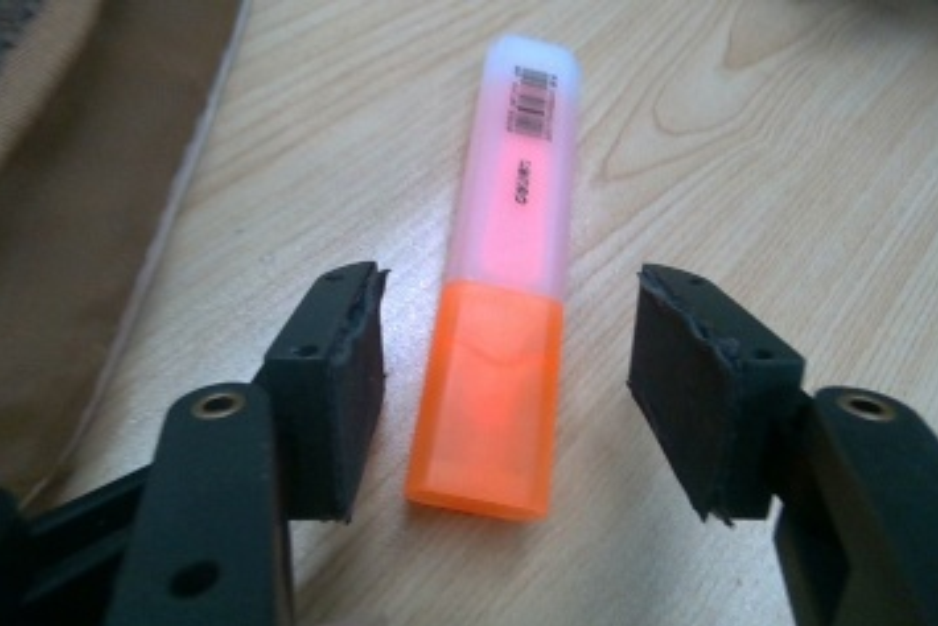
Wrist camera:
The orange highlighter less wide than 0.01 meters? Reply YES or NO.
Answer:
NO
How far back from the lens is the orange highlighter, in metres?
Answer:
0.112 meters
